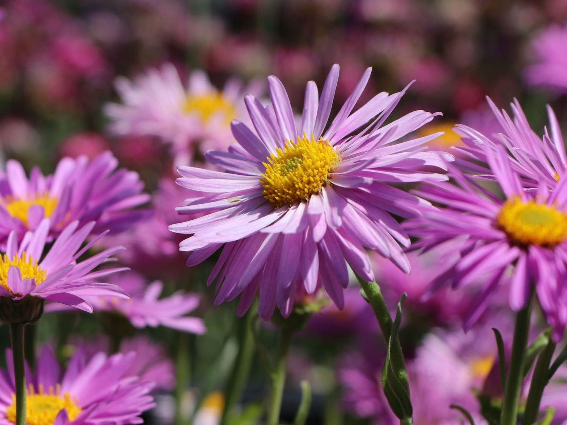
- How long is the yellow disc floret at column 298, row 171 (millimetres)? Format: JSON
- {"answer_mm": 14}
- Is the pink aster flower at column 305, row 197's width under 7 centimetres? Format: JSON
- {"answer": true}
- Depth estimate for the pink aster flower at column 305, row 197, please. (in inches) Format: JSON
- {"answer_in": 6.6}
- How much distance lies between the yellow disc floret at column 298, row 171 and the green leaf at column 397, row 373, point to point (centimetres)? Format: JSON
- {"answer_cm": 3.7}
